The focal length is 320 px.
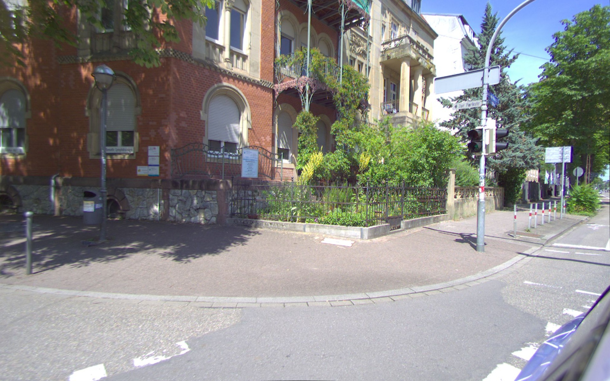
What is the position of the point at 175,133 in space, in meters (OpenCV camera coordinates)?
(-4.04, -1.67, 10.19)

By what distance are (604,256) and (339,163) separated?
316 inches

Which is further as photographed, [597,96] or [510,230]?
[597,96]

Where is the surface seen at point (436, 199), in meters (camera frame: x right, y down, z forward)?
(5.03, 0.46, 11.74)

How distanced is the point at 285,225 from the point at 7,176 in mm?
10512

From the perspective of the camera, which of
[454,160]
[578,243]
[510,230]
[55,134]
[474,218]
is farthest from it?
[454,160]

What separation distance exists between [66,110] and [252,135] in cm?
639

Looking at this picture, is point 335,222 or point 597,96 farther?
point 597,96

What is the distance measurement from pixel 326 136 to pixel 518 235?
9542mm

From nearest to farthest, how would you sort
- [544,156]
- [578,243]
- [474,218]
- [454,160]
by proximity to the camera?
[578,243], [474,218], [454,160], [544,156]

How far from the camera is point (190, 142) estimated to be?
1054 centimetres

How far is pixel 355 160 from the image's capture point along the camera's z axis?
13807 mm

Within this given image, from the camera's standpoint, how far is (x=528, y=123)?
22.2 meters

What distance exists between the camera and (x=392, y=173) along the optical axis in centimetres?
1310

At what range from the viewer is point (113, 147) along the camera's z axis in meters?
10.8

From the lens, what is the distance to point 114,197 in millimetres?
10403

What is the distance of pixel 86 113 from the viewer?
1061 centimetres

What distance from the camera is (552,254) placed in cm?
746

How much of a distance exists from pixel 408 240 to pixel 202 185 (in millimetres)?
6088

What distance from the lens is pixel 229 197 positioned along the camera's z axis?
952 centimetres

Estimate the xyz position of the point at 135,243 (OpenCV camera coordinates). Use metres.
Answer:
(-3.60, 1.20, 6.85)

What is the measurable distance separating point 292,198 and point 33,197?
377 inches
